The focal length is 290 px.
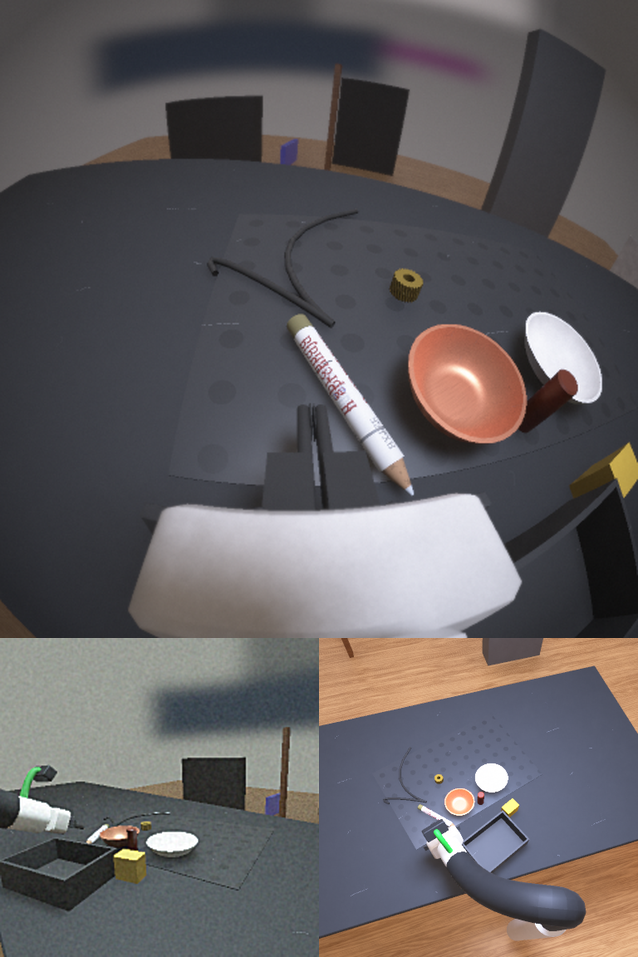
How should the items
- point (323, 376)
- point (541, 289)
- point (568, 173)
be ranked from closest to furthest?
point (323, 376) < point (541, 289) < point (568, 173)

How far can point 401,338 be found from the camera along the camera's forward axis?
0.21 meters

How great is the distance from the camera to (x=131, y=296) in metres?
0.21

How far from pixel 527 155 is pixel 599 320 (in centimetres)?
117.4

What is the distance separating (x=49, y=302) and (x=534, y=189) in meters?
1.70

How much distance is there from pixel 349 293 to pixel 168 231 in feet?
0.72

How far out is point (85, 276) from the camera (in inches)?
8.92

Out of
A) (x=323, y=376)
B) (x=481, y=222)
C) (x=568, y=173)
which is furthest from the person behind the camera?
(x=568, y=173)

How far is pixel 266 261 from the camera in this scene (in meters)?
0.26

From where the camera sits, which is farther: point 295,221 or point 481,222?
point 481,222

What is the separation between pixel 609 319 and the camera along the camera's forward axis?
0.945 feet

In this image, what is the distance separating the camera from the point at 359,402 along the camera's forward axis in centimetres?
15.6

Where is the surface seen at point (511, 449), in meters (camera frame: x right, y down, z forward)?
(0.132, 0.087, 0.154)

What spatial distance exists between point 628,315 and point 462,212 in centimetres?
37.5

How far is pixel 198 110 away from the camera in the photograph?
1.75 metres

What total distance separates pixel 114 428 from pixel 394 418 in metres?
0.17

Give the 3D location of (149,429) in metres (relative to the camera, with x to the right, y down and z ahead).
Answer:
(-0.099, 0.065, 0.142)

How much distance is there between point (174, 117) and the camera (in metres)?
1.81

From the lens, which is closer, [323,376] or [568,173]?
[323,376]

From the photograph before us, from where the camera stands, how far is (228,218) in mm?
322

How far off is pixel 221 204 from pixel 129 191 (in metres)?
0.20

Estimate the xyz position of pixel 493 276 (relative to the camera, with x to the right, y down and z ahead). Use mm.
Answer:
(204, -49, 297)
